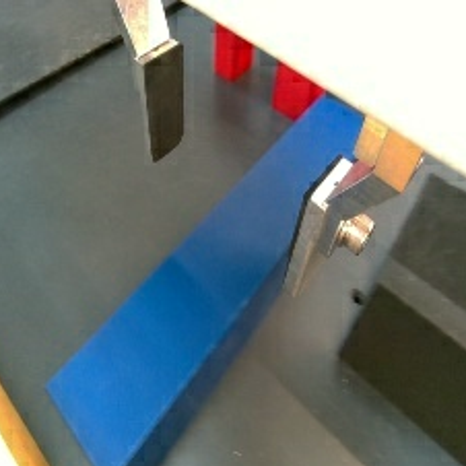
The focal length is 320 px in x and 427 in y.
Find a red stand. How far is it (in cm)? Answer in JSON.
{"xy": [234, 56], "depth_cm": 26.9}
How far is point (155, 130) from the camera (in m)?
0.150
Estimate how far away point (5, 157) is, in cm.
23.1
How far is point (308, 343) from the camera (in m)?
0.164
